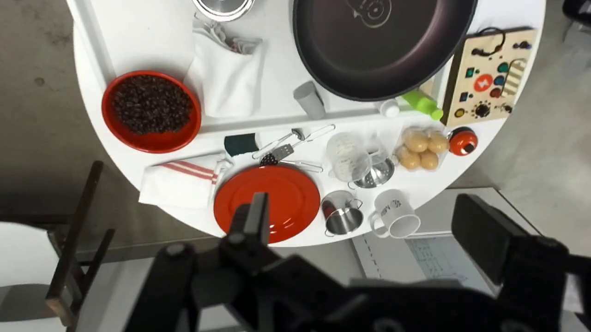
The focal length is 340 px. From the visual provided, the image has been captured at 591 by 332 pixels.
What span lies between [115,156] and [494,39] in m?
0.772

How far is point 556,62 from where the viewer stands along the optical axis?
1.536 meters

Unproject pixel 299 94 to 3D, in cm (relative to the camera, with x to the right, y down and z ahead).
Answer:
(0.8, -13.9, 65.9)

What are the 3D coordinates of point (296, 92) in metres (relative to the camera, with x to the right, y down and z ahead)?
(0.001, -0.143, 0.664)

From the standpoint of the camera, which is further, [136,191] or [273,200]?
[136,191]

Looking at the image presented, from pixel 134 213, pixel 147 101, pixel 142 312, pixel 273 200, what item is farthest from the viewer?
pixel 134 213

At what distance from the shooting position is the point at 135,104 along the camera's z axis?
60.0 centimetres

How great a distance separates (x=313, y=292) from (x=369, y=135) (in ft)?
2.234

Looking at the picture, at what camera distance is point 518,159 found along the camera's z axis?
6.116 feet

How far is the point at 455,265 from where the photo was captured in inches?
61.36

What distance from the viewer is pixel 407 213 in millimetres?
774

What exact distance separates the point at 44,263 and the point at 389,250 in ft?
4.660

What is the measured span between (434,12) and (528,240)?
604mm

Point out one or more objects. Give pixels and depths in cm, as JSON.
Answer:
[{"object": "grey cylinder", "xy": [310, 100], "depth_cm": 64.1}]

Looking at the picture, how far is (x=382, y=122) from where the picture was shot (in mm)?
725

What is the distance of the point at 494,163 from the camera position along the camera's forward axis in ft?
6.112

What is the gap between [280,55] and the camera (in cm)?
62.0

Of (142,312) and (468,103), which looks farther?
(468,103)
